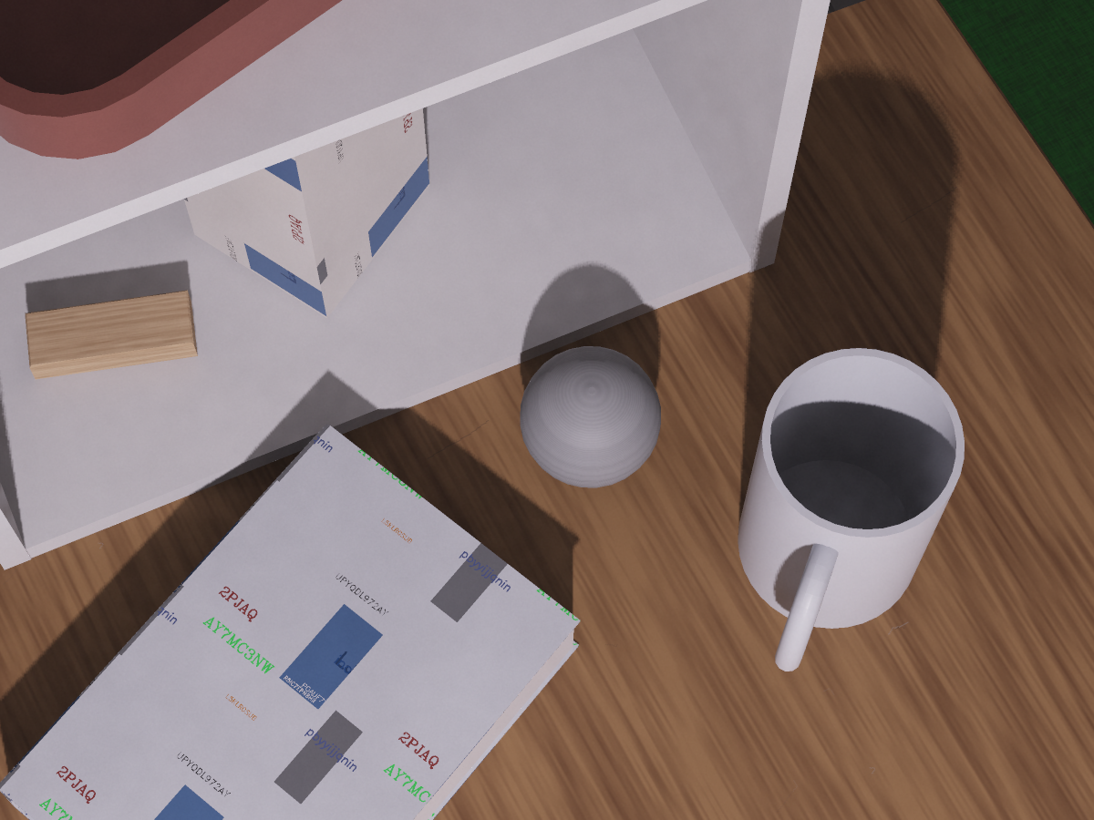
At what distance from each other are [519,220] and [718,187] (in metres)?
0.085

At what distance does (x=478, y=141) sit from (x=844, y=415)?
0.208m

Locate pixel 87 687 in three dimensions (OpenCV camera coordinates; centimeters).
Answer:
(-17.5, 10.6, 93.4)

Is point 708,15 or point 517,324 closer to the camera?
point 708,15

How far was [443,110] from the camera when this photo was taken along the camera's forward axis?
1.051 metres

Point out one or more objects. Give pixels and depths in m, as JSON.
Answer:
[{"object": "mug", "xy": [851, 473], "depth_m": 0.999}, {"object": "block", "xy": [110, 334], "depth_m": 0.997}]

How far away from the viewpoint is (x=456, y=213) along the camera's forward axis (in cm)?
103.3

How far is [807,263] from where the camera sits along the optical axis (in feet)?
3.407

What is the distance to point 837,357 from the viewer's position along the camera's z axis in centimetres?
89.9

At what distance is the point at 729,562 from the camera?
98.9cm

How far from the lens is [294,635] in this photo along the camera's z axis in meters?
0.941

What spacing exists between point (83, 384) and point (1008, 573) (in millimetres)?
384

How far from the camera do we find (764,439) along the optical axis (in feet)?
2.909

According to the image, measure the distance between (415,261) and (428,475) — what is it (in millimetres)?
92

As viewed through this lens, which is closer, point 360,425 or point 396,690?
point 396,690

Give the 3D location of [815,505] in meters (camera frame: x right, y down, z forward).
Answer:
(0.109, 0.039, 0.994)

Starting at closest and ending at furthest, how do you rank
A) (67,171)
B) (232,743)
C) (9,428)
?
(67,171)
(232,743)
(9,428)

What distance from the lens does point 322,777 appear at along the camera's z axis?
3.021 feet
